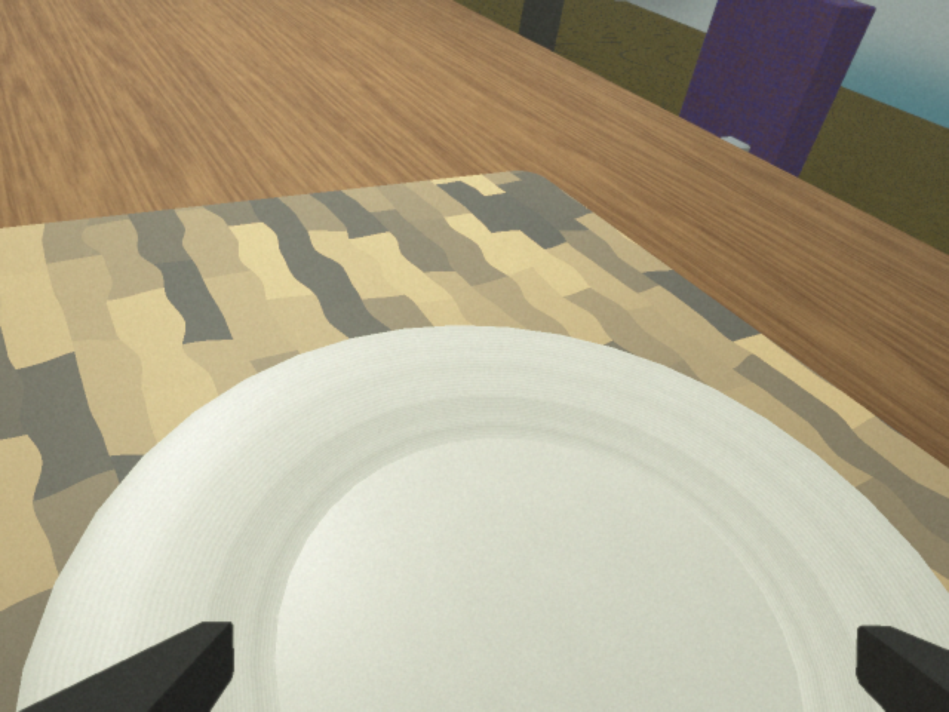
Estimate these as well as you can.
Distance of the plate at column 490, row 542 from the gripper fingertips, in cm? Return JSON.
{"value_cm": 12}
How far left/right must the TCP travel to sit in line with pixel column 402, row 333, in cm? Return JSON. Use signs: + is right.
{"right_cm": -4}
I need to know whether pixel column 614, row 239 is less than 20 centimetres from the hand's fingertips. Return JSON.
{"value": false}
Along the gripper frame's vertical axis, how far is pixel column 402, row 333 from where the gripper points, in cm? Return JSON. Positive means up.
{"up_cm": 4}
